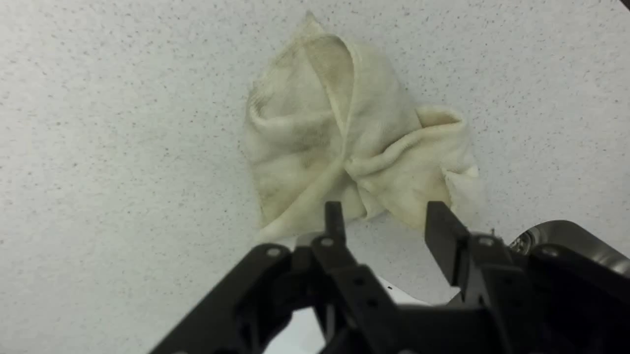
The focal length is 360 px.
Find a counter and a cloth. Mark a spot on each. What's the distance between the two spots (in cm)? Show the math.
Counter: pixel (123, 172), depth ≈ 29.7 cm
Cloth: pixel (364, 143), depth ≈ 25.9 cm
Gap in the image plane ≈ 19.4 cm
Depth gap = 29.7 - 25.9 = 3.8 cm
Straight-line distance = √(gap in the image plane² + depth gap²) = √(19.4² + 3.8²) = 19.8 cm
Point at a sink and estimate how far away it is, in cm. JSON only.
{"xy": [571, 236], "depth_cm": 37.4}
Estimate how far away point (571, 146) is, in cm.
32.5
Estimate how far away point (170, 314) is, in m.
0.38
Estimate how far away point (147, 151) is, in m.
0.29
